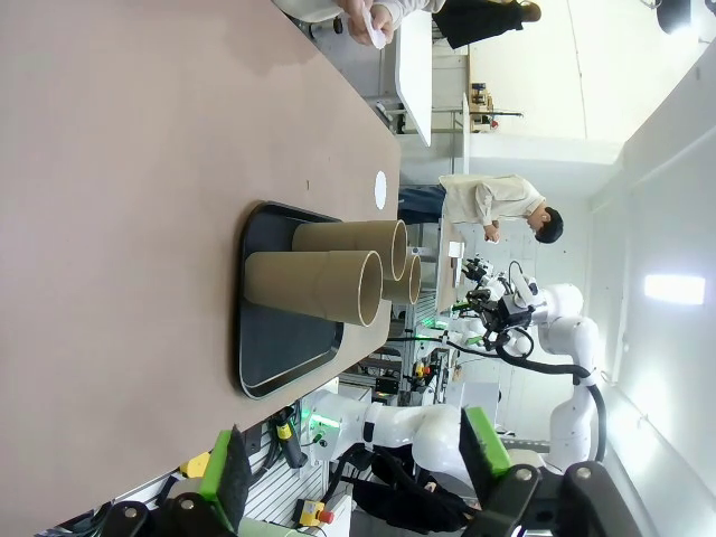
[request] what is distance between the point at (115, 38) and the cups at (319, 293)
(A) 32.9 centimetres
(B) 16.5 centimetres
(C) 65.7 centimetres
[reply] A
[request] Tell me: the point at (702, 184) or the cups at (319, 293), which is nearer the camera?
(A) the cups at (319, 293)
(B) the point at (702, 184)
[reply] A
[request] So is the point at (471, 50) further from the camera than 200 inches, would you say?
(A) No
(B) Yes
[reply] A
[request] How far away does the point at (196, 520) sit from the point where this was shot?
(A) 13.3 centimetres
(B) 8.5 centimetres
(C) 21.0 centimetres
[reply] B
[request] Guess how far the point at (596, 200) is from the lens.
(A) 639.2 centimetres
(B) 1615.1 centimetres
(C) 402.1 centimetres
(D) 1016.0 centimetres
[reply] C
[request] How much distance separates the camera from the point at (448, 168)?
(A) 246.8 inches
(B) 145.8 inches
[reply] B
